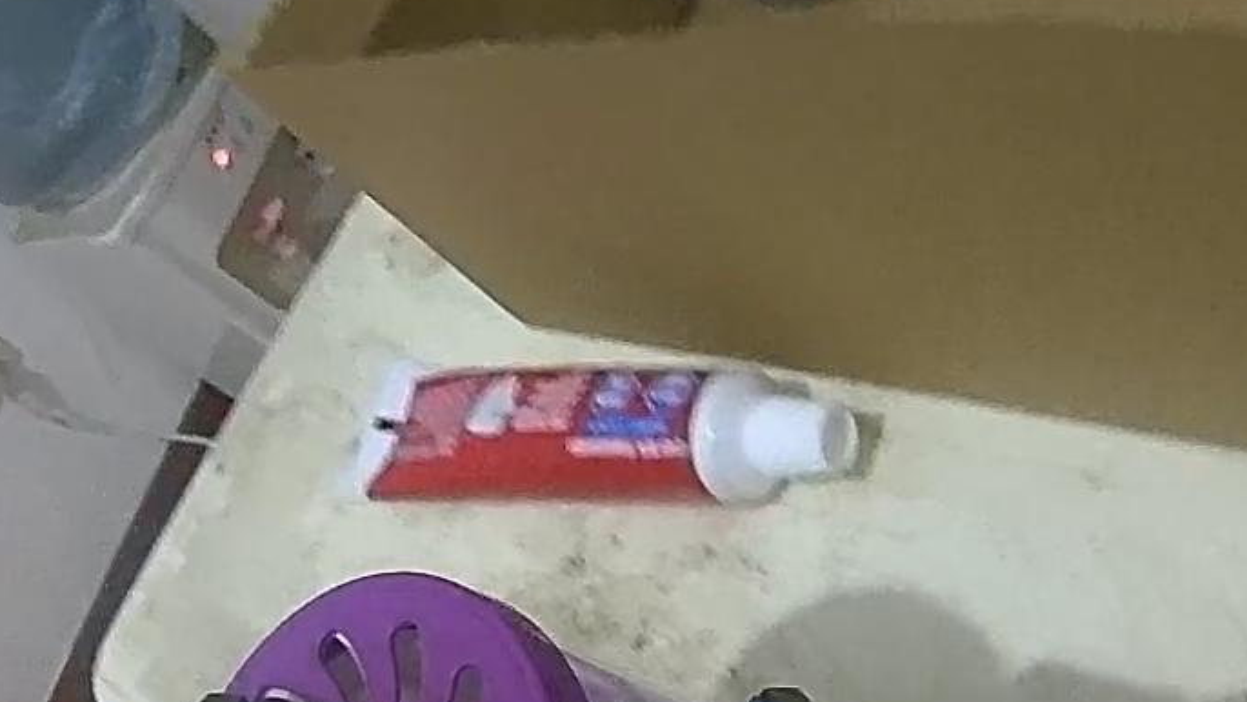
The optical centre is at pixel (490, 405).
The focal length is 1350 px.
Tell me the coordinates of the red toothpaste tube in the camera's frame of reference, where the axes are x right, y down, z forward, in m.
Answer:
(0.016, 0.006, 0.294)
